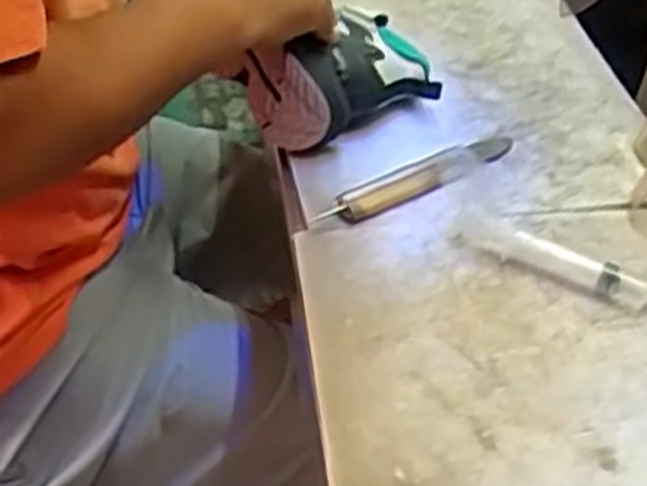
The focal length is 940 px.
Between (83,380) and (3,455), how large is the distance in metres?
0.087

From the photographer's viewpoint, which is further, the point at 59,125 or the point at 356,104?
the point at 356,104

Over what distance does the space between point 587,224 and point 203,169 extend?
1.526ft

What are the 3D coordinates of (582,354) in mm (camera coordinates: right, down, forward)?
(166, 72, 600)

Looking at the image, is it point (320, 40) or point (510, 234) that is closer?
point (510, 234)

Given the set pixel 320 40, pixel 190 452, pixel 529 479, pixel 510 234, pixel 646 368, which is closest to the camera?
pixel 529 479

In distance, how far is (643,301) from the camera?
2.055 feet

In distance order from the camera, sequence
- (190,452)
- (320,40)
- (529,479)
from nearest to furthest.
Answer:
(529,479) → (320,40) → (190,452)

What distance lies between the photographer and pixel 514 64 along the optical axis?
2.890ft

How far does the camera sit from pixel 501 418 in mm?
556

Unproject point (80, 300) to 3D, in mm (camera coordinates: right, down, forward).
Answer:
(-200, 47, 770)

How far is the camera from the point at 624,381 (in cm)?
58.2

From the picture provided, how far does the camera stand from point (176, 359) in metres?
0.796

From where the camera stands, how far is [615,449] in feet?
1.769

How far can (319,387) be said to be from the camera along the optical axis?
0.580 meters

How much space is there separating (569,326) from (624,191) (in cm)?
16.8

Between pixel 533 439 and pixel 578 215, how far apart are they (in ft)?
0.720

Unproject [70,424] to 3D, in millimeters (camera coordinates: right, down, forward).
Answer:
(-207, 148, 764)

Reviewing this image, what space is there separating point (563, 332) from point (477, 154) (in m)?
0.194

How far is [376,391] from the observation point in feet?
1.877

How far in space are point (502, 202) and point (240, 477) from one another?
34.6 cm

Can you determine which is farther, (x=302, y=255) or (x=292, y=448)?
(x=292, y=448)

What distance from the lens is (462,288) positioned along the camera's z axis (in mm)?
643
